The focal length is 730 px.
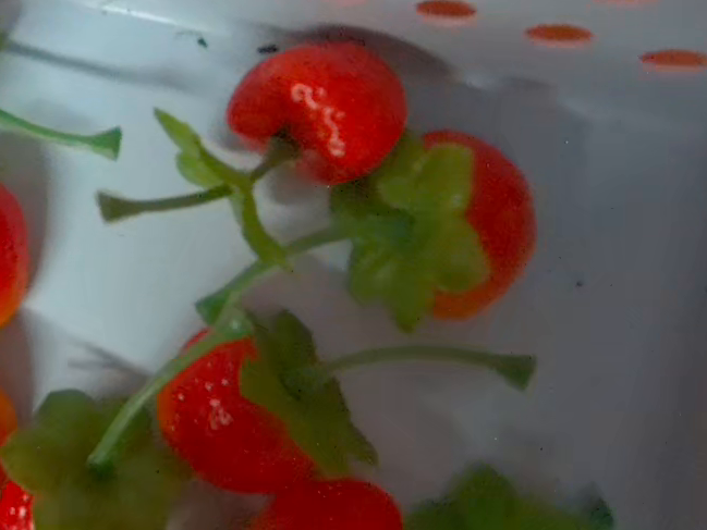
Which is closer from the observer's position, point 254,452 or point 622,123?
point 254,452

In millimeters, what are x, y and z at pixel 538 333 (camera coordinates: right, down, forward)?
(26, 10, 136)

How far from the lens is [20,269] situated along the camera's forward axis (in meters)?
0.11

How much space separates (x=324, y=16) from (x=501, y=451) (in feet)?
0.23

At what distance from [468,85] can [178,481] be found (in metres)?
0.08

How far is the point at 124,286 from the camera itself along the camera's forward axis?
0.405 feet

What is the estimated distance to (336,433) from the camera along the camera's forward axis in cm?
12.3

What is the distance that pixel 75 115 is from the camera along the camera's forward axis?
0.399ft

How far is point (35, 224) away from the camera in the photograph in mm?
120

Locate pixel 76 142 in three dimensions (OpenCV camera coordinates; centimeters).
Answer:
(-4.7, -2.0, 12.0)

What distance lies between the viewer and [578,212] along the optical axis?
137mm

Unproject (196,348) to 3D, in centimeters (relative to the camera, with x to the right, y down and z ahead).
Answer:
(-2.4, 1.2, 11.4)

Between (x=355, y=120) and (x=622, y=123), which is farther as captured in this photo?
(x=622, y=123)

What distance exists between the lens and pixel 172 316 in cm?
12.5

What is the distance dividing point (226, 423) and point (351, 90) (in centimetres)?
5.0

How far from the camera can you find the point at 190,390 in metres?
0.11

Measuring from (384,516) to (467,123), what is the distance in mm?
60

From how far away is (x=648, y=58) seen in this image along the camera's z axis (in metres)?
0.12

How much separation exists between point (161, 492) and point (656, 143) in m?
0.09

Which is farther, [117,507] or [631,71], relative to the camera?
[631,71]
